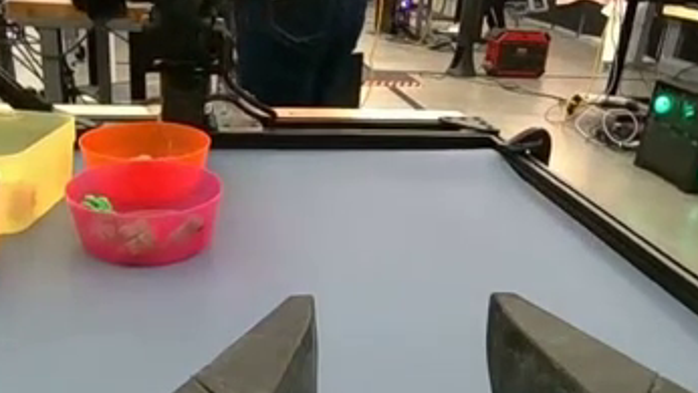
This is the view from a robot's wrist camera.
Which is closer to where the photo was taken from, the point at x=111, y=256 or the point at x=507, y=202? The point at x=111, y=256
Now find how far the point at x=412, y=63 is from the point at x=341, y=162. 426.4 centimetres
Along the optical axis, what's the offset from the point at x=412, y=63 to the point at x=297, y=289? -440.0 centimetres
